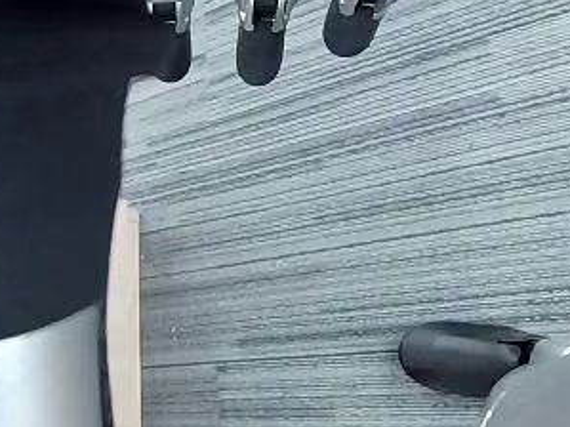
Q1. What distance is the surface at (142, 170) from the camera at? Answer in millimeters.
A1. 797 millimeters

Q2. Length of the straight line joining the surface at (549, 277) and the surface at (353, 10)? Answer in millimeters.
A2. 486 millimeters

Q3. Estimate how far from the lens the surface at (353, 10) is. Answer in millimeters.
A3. 168 millimeters

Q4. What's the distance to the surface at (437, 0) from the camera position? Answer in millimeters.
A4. 681 millimeters

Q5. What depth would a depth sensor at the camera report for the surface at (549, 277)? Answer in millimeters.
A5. 586 millimeters

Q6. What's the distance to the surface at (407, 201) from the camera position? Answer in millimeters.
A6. 648 millimeters

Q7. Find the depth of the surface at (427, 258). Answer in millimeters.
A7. 629 millimeters

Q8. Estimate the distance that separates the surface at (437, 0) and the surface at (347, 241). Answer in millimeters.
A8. 283 millimeters

